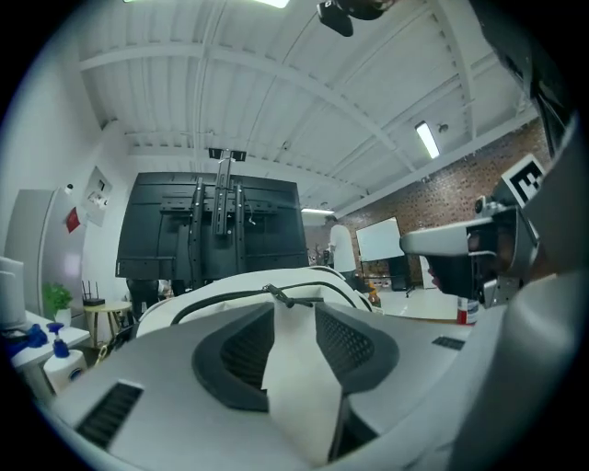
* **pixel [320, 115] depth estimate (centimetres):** 170.5
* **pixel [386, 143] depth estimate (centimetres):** 203.3
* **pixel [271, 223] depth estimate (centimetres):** 91.0
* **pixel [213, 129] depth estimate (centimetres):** 161.4
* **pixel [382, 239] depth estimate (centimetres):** 326.0
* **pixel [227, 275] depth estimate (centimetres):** 67.5
